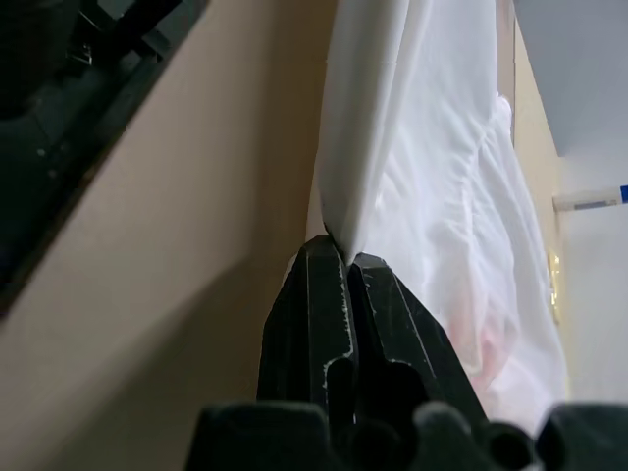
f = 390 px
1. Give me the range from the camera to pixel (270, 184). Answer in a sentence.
Its depth is about 116 millimeters.
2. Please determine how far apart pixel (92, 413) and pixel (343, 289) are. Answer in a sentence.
That's roughly 52 millimeters.
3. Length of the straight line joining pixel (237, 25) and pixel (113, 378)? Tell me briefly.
Somewhere around 100 millimeters.
